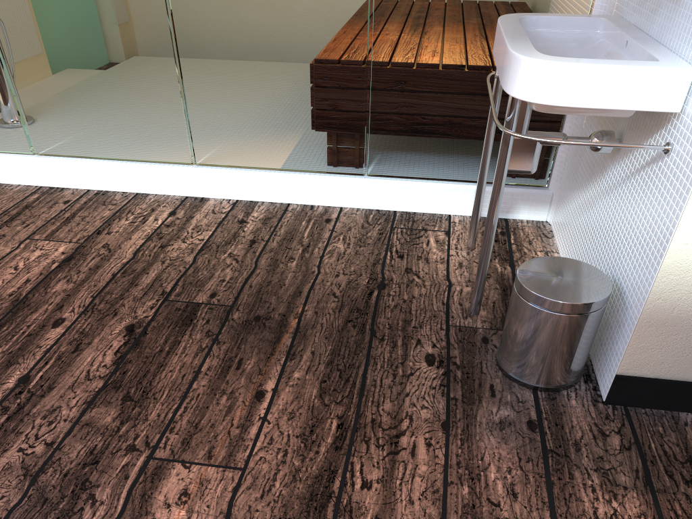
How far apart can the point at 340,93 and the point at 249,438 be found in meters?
1.31

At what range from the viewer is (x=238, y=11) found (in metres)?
2.03

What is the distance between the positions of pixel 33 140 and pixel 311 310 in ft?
4.89

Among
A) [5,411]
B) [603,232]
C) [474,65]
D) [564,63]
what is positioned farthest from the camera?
[474,65]

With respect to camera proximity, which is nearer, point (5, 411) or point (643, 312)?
point (643, 312)

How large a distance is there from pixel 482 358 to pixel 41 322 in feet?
4.09

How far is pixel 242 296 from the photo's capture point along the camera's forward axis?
6.03 ft

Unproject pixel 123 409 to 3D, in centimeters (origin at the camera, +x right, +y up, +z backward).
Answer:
(-53, -30, -143)

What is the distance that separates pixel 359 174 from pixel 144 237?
0.83m

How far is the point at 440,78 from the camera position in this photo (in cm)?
206

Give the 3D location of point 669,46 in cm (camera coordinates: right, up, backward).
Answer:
(70, 51, -129)

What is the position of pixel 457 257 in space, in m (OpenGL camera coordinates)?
(0.38, 0.09, -2.05)

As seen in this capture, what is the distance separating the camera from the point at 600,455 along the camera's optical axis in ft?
4.37

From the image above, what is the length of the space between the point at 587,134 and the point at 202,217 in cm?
139

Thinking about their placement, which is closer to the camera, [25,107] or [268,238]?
[268,238]

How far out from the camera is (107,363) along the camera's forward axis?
1570 millimetres

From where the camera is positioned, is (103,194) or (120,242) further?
(103,194)

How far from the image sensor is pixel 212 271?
196 cm

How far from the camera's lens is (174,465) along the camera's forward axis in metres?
1.30

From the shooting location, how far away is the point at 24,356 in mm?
1589

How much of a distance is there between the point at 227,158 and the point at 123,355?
1.03 m

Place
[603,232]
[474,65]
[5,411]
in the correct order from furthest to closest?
[474,65]
[603,232]
[5,411]

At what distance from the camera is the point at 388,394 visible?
148 cm
